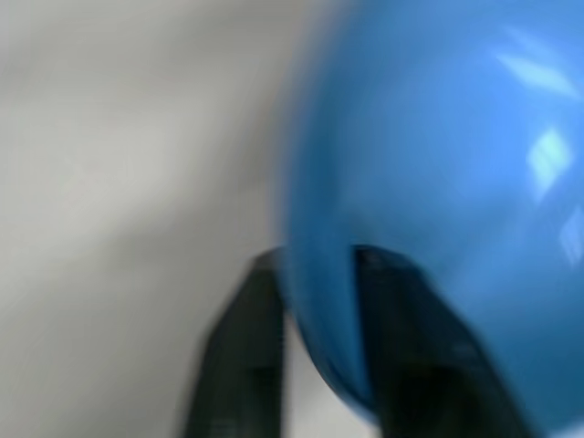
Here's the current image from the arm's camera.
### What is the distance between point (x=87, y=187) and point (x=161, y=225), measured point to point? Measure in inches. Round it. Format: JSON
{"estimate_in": 1}

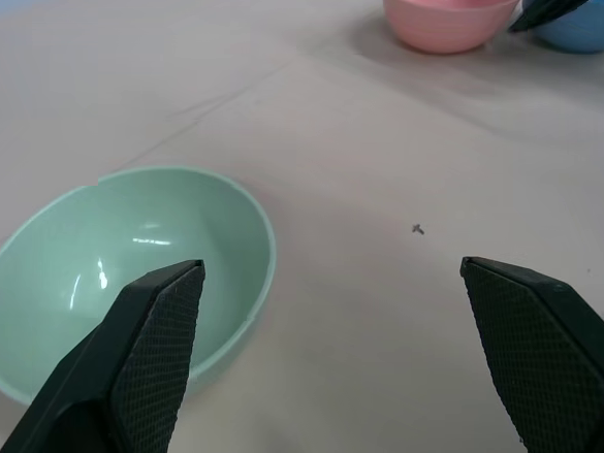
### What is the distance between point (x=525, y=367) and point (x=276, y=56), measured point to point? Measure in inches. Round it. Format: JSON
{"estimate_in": 16}

